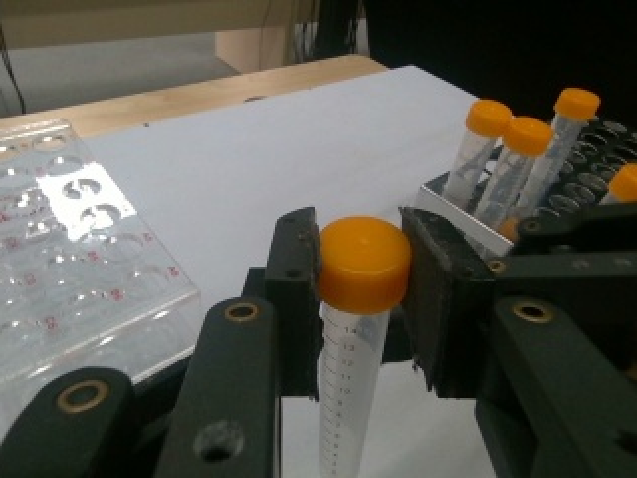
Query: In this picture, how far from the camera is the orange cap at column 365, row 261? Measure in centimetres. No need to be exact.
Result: Approximately 9 cm.
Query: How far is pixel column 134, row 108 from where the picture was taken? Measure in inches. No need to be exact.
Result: Approximately 18 in.
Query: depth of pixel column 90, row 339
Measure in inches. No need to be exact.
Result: Approximately 6 in.
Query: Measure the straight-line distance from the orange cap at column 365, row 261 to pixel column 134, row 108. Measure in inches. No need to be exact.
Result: Approximately 17 in.
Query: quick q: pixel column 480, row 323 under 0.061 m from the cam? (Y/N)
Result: N.
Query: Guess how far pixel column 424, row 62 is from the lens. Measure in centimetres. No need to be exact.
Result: Approximately 132 cm.
